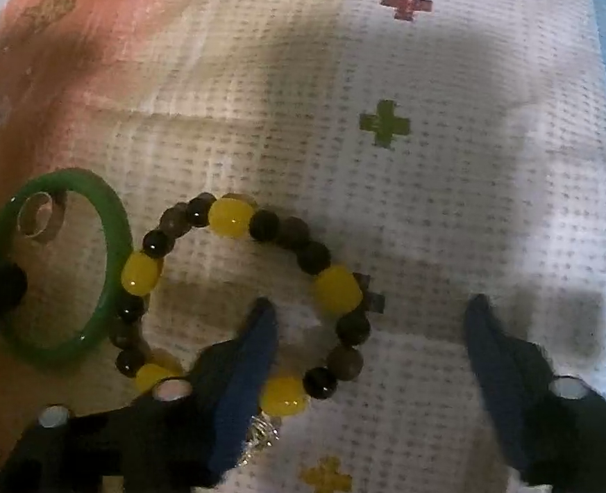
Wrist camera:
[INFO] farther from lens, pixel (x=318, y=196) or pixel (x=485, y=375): Pixel (x=318, y=196)
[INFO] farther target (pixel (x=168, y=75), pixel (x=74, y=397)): Pixel (x=168, y=75)
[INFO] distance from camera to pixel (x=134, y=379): 0.129 m
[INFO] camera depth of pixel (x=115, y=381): 0.130 m
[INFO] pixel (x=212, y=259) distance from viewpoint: 0.132 m
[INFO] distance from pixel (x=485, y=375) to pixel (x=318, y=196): 0.071 m
